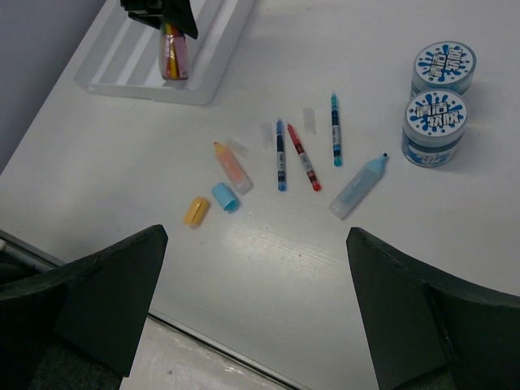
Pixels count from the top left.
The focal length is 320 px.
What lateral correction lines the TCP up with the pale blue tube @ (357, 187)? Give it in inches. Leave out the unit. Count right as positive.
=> 4.6
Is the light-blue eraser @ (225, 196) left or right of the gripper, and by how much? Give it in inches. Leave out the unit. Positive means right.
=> -2.2
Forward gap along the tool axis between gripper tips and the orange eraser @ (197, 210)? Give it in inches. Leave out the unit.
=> 7.7
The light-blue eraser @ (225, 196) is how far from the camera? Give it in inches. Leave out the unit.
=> 17.9
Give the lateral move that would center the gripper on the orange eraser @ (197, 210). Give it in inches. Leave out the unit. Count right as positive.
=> -3.8
